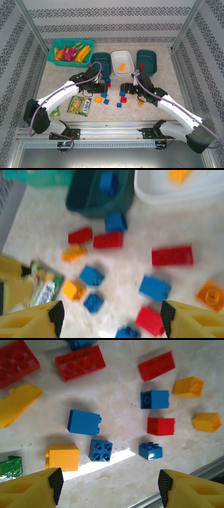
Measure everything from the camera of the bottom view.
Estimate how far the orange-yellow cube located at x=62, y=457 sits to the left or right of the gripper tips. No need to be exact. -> I'd say 65 mm left.
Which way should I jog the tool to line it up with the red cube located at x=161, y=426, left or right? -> Right, no doubt.
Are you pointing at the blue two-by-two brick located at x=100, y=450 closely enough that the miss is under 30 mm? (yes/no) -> no
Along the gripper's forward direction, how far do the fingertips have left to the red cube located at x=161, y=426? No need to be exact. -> The red cube located at x=161, y=426: 148 mm.
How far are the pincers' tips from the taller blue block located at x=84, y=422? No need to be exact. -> Something like 109 mm.
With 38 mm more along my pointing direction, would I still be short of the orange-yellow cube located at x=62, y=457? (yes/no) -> yes
